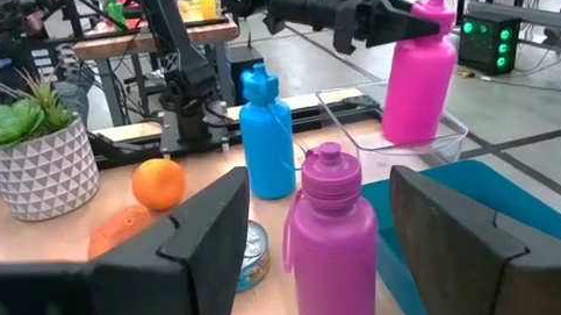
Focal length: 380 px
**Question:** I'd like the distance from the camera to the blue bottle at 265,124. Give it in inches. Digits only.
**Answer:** 19.8

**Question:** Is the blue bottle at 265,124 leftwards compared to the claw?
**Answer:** yes

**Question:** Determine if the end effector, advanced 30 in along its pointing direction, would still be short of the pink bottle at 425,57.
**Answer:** no

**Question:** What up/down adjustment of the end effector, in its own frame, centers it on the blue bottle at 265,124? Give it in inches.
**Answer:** down by 5.2

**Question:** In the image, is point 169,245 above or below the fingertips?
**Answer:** below

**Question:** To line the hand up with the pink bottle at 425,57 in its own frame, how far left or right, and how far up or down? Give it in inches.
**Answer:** right by 5.9, then down by 1.3

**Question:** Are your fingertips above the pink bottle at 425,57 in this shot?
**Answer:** no

